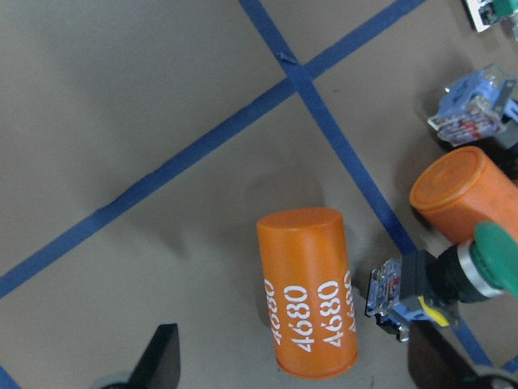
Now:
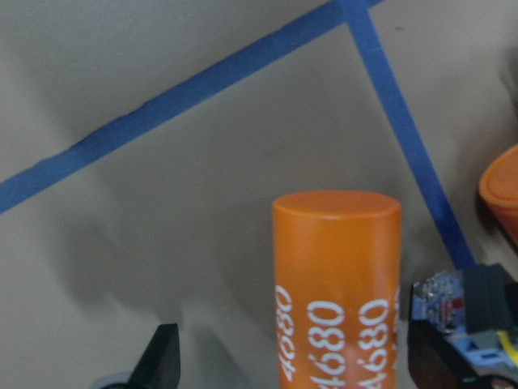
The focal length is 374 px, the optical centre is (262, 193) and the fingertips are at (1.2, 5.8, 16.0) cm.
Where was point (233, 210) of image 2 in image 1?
[231, 229]
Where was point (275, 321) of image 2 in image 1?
[266, 304]
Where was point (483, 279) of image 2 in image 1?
[413, 261]
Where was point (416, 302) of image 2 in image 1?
[372, 284]
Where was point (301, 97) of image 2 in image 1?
[271, 147]
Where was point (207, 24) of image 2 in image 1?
[201, 105]
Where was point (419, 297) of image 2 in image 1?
[375, 279]
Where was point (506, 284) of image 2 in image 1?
[428, 262]
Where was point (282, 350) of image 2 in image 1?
[272, 324]
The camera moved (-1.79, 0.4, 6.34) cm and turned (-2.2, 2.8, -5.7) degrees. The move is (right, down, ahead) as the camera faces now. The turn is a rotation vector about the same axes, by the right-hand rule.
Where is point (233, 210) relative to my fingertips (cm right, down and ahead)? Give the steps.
Match in image 1: (231, 229)
Lens distortion: small
Corrected for the turn = (231, 229) rotated by (2.2, -2.8, 5.7) degrees = (210, 211)
Shift in x = 210 - 233 = -23 px
Pixels from centre = 210 - 262 = -52 px
Depth = (focal length * move right - pixels from centre * move ahead) / shift = (374 * (-1.79) - (-52) * 6.34) / (-23) = (-669.46 - (-329.68)) / (-23) = -339.78 / (-23) = 14.8 cm
Right of the camera = (x - centre x) * depth / focal length = (233 - 262) * 14.8 / 374 = -1.1 cm
Down from the camera = (y - centre y) * depth / focal length = (210 - 193) * 14.8 / 374 = 0.7 cm
Offset = (right, down, depth) - fingertips = (-1.1, 0.7, 14.8) - (1.2, 5.8, 16.0) = (-2.3, -5.1, -1.2) cm
Would closing now pinch that exact spot? no
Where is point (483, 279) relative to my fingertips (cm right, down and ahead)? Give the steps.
Match in image 1: (413, 261)
Lens distortion: small
Corrected for the turn = (413, 261) rotated by (2.2, -2.8, 5.7) degrees = (385, 259)
Shift in x = 385 - 483 = -98 px
Pixels from centre = 385 - 262 = 123 px
Depth = (focal length * move right - pixels from centre * move ahead) / shift = (374 * (-1.79) - 123 * 6.34) / (-98) = (-669.46 - 779.82) / (-98) = -1449.28 / (-98) = 14.8 cm
Right of the camera = (x - centre x) * depth / focal length = (483 - 262) * 14.8 / 374 = 8.7 cm
Down from the camera = (y - centre y) * depth / focal length = (279 - 193) * 14.8 / 374 = 3.4 cm
Offset = (right, down, depth) - fingertips = (8.7, 3.4, 14.8) - (1.2, 5.8, 16.0) = (7.5, -2.4, -1.2) cm
Would closing now pinch that exact spot? no
